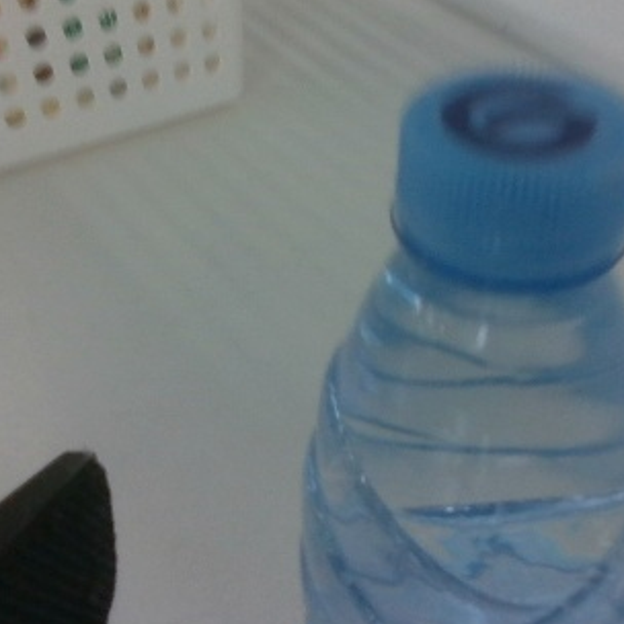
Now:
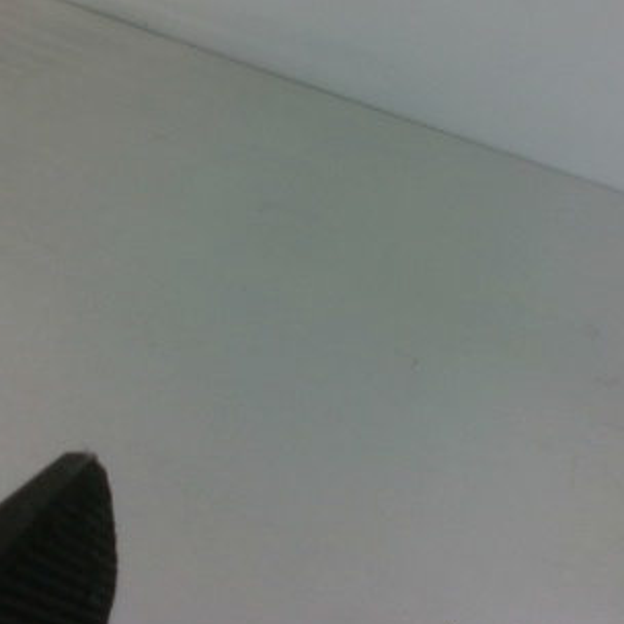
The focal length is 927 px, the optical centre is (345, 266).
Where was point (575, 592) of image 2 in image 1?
out of view
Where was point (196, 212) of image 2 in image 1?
[504, 335]
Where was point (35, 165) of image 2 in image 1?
[274, 193]
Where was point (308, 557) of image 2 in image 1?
out of view
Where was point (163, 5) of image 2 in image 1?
out of view
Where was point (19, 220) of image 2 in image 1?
[213, 276]
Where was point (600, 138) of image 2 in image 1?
out of view
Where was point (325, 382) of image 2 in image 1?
out of view
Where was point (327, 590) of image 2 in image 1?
out of view
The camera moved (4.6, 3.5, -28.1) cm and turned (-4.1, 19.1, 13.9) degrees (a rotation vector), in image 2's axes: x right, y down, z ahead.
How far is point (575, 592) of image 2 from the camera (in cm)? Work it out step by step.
Same point in image 1: out of view, so can't triangulate
Depth ~ 41.5 cm
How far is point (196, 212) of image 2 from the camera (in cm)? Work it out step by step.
Same point in image 1: (504, 335)
Lens distortion: small
Corrected for the turn = (504, 335) rotated by (4.1, -19.1, -13.9) degrees = (199, 266)
Shift in y = 266 - 212 = 54 px
Pixels from centre = 266 - 266 = 0 px
Depth = (focal length * move down - pixels from centre * move ahead) / shift = (927 * 3.5 - 0 * (-28.1)) / 54 = (3244.5 - 0) / 54 = 3244.5 / 54 = 60.1 cm
